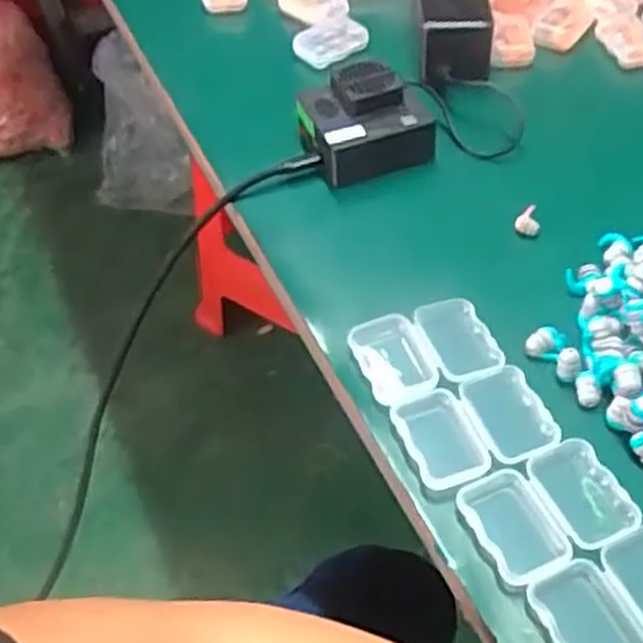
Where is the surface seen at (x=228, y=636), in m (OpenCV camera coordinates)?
(-0.030, 0.106, 0.274)

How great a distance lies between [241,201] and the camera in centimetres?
55.4

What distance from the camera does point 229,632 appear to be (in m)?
0.276

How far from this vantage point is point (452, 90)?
0.613 metres

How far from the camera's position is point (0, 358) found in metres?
1.497

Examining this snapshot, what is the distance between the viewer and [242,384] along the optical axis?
1399 millimetres

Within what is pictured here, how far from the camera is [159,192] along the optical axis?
5.691 ft

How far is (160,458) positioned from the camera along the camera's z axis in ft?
4.287

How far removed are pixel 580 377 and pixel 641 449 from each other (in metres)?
0.050

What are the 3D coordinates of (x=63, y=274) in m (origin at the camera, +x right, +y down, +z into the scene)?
(-0.494, -0.088, 1.652)

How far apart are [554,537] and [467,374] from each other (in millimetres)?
101

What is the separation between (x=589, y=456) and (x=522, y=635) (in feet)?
0.321

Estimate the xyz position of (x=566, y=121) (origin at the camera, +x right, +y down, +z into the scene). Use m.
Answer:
(0.184, -0.149, 0.608)

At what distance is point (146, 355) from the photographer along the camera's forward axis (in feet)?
4.716

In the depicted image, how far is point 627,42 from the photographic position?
62.8 centimetres
